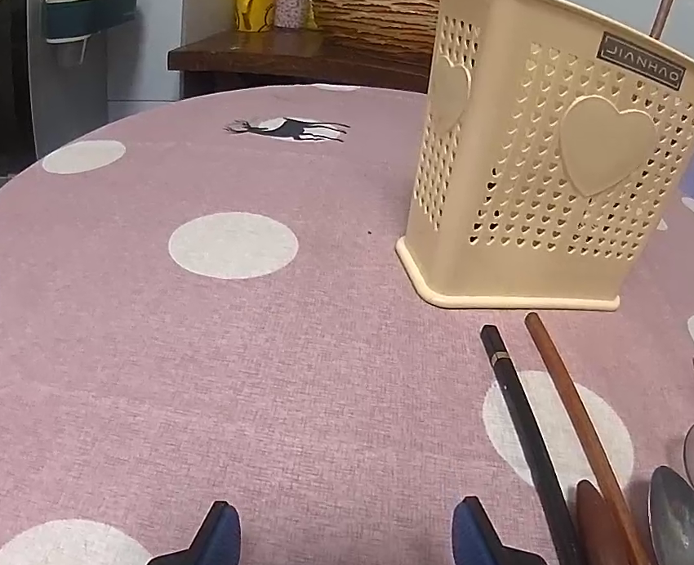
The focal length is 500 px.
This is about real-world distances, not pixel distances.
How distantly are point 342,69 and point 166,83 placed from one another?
35.4cm

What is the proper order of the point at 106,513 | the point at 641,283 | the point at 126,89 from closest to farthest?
the point at 106,513 < the point at 641,283 < the point at 126,89

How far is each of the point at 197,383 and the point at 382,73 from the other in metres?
0.70

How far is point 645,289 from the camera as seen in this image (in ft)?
0.99

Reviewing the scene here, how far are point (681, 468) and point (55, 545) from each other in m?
0.25

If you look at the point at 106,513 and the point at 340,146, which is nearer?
the point at 106,513

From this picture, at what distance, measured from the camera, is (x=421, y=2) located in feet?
2.35

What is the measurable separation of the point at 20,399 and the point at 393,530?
151 mm

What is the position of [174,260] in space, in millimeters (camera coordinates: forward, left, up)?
(250, 89, 14)

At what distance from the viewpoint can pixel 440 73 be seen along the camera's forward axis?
216mm

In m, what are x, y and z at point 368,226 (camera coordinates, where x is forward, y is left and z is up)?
(0.301, -0.013, 0.034)

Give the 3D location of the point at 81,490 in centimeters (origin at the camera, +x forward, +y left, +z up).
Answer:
(13.8, 8.9, -6.5)

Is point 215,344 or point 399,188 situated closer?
point 215,344

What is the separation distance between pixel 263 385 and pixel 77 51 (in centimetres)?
75.2

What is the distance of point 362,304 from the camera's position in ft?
0.78

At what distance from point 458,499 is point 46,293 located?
0.690 ft

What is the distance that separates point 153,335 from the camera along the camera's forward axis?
0.20 metres

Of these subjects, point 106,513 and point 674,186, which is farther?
point 674,186

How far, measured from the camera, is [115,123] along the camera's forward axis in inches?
16.74

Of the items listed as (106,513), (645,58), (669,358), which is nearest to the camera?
(106,513)

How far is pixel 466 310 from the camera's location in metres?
0.24

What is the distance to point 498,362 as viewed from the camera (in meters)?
0.21

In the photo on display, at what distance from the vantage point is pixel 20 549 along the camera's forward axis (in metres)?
0.12
